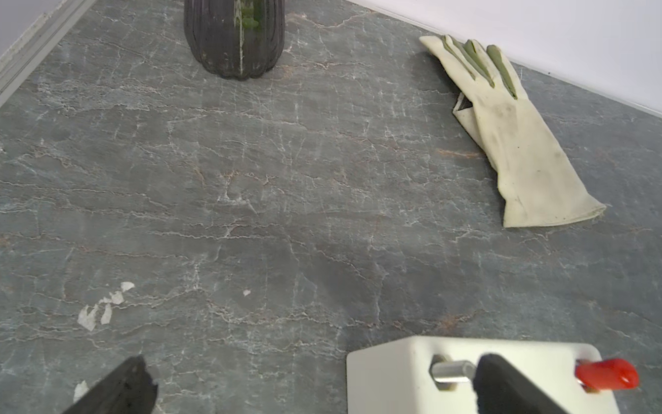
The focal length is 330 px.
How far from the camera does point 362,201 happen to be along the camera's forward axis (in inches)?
12.63

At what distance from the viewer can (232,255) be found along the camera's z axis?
267 millimetres

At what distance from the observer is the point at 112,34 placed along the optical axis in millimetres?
322

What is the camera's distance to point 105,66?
305 mm

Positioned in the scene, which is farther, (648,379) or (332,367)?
(648,379)

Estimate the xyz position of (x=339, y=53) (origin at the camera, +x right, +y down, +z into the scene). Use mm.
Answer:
(9, -176, 398)

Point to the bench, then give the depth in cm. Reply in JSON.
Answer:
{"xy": [239, 213], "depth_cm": 28.3}

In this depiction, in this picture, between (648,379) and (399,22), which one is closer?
(648,379)

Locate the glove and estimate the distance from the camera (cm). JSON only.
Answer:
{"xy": [521, 147], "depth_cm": 39.8}

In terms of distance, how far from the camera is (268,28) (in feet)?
1.032

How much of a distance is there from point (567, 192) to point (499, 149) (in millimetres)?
99

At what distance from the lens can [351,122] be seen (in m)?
0.357

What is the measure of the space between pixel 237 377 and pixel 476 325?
20.2cm

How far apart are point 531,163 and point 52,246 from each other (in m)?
0.467

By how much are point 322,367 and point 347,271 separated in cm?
7.2

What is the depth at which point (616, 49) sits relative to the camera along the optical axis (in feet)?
1.555

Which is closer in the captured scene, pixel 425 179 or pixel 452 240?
pixel 452 240

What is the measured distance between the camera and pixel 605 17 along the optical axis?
44.7 centimetres

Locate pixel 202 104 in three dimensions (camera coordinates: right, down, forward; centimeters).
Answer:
(-12.8, -9.6, 31.7)
